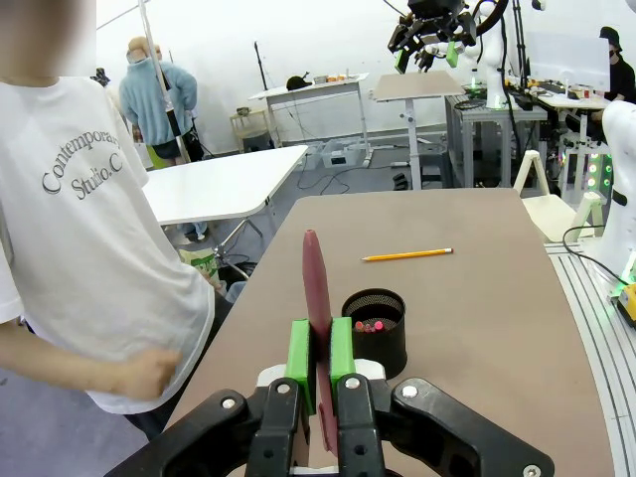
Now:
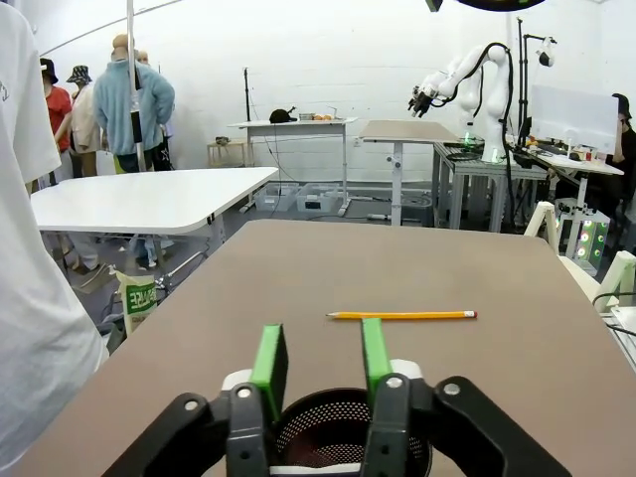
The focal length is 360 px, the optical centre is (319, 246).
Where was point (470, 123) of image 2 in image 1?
[474, 69]
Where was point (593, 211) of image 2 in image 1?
[598, 143]
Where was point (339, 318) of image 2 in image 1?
[369, 260]
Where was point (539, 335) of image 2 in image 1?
[494, 262]
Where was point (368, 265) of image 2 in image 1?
[385, 224]
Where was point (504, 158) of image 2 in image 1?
[506, 103]
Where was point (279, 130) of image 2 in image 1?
[297, 95]
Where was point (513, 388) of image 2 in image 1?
[471, 293]
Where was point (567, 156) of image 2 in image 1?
[566, 95]
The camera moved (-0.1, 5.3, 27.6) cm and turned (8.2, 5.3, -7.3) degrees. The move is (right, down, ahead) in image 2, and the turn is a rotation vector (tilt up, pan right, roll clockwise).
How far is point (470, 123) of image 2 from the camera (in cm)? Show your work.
Match in image 1: (474, 69)
Lens distortion: too large to triangulate
Estimated depth: about 263.0 cm
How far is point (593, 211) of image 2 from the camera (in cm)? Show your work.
Match in image 1: (598, 143)
Lens distortion: too large to triangulate
Estimated depth: about 203.4 cm
